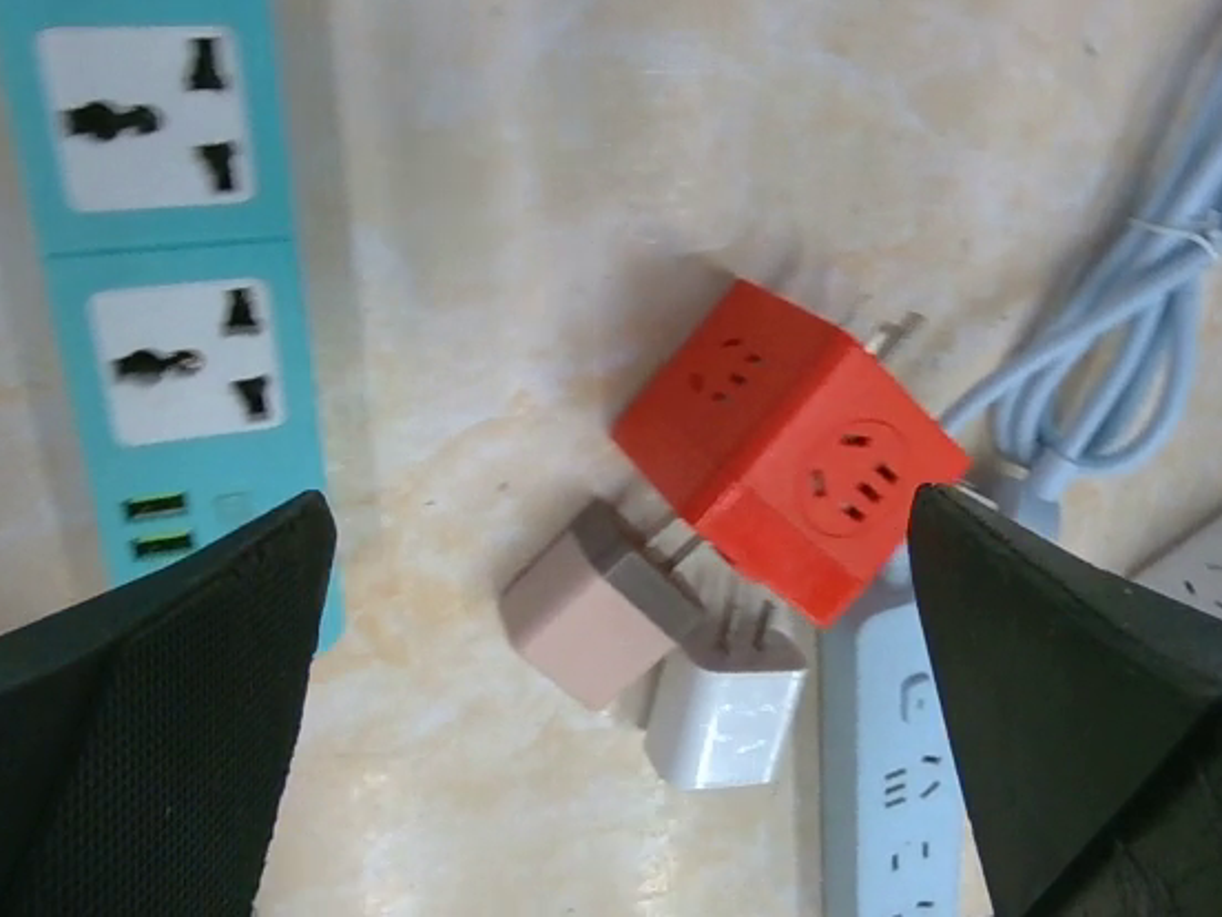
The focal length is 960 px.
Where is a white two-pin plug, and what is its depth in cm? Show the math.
Location: (731, 683)
Opposite edges: (704, 788), (743, 631)
Span in pixels = sqrt((743 - 704)^2 + (788 - 631)^2) = 162 px
Real span ≈ 4.9 cm
Depth = focal length * real span / span in pixels = 960 * 4.9 / 162 = 29.0 cm
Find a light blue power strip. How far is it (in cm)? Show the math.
Location: (131, 21)
Opposite edges: (44, 270), (292, 222)
Span in pixels = sqrt((292 - 44)^2 + (270 - 222)^2) = 253 px
Real span ≈ 4.8 cm
Depth = focal length * real span / span in pixels = 960 * 4.8 / 253 = 18.2 cm
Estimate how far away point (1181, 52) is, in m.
0.299
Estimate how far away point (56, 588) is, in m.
0.236
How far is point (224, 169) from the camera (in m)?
0.190
